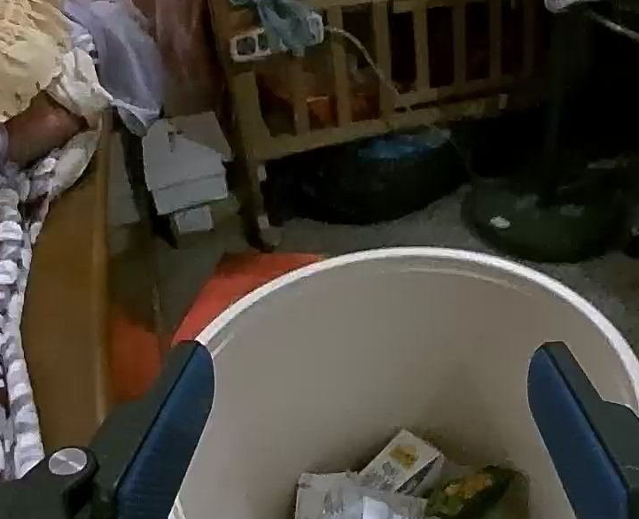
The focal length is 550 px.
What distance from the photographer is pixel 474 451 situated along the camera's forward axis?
44.6 cm

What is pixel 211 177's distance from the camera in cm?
114.8

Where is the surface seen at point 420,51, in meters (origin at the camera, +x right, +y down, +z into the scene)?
(0.205, -0.425, 1.051)

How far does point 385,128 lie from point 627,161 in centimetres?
59.2

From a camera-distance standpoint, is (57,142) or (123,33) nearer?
(57,142)

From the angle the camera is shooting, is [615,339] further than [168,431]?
Yes

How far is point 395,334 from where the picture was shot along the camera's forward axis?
39.5cm

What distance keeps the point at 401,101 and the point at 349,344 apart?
32.41 inches

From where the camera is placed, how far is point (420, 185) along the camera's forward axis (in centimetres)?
119.2

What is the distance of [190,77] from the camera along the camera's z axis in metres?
1.457

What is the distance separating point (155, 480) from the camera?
88 mm

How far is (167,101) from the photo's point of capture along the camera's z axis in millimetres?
1489

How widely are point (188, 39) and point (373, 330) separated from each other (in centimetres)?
128.6

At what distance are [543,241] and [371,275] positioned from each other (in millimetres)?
779

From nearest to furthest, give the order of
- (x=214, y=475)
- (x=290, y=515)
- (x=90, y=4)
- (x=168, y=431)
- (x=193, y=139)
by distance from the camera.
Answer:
1. (x=168, y=431)
2. (x=214, y=475)
3. (x=290, y=515)
4. (x=90, y=4)
5. (x=193, y=139)

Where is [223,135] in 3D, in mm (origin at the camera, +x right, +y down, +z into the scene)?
(-228, -289, 1251)

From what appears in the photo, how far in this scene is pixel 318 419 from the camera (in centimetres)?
41.7
